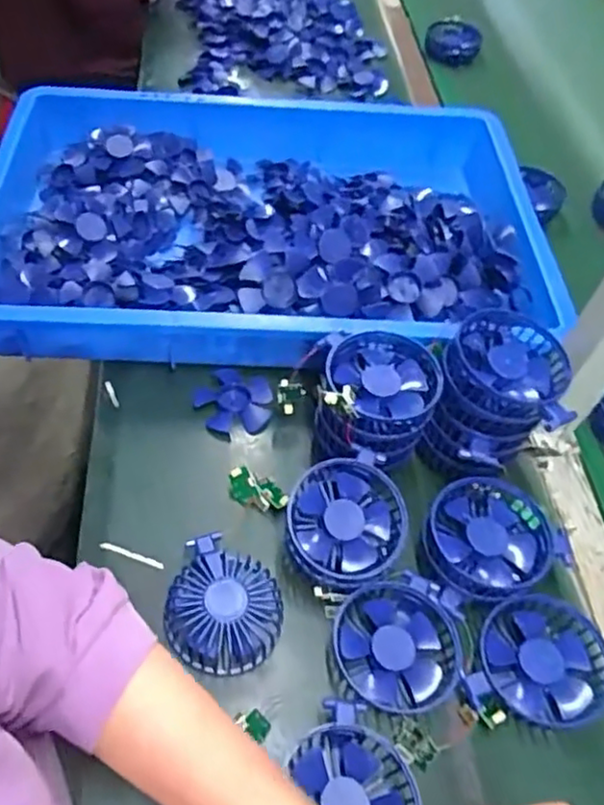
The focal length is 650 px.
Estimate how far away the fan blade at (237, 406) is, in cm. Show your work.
Endpoints: (192, 402), (273, 402)
True span ≈ 7.6 cm
Apparent span = 273 − 192 = 81 px
Distance = focal length × true span / apparent span = 650 × 7.6 / 81 = 61.0 cm
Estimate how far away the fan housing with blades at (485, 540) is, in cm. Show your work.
Endpoints: (417, 550), (570, 550)
True span ≈ 11.9 cm
Apparent span = 570 − 417 = 153 px
Distance = focal length × true span / apparent span = 650 × 11.9 / 153 = 50.6 cm
